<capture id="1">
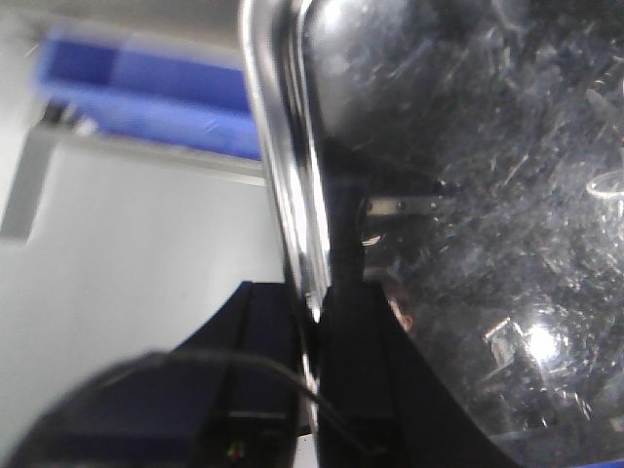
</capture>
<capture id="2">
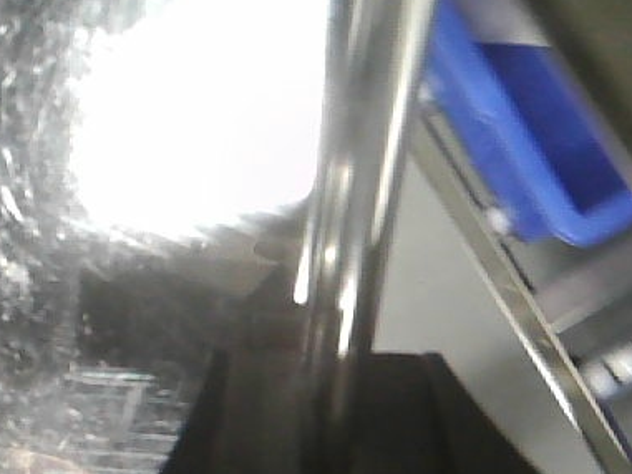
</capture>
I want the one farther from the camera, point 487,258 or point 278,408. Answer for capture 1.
point 487,258
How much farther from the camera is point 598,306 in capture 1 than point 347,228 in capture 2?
2.4 cm
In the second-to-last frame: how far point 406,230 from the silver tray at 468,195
2.2 cm
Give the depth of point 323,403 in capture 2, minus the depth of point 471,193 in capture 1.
-4.8 cm
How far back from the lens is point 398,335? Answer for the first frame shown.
9.1 cm
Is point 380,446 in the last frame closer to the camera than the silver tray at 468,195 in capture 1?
yes
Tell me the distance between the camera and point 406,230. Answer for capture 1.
14.7 cm
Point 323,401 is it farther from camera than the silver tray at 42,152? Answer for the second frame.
no
